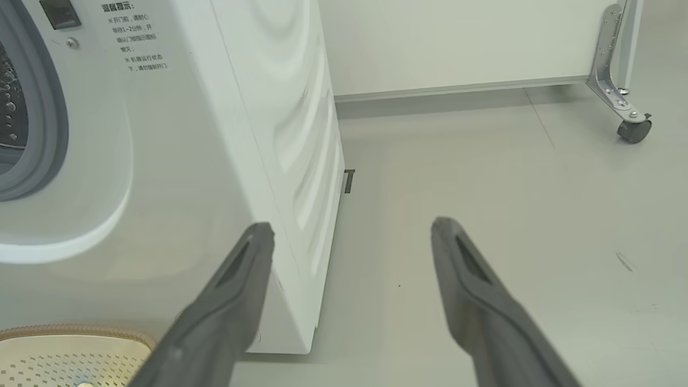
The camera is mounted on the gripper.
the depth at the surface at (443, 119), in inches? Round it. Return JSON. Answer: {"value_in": 38}
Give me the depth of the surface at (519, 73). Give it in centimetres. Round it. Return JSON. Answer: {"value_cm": 91}
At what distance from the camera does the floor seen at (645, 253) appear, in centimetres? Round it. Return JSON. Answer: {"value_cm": 60}
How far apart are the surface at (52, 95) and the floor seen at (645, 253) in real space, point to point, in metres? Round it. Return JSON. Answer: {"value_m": 0.77}
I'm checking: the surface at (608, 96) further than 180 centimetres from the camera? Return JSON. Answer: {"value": false}
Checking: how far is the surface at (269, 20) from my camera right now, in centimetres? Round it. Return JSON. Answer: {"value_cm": 41}
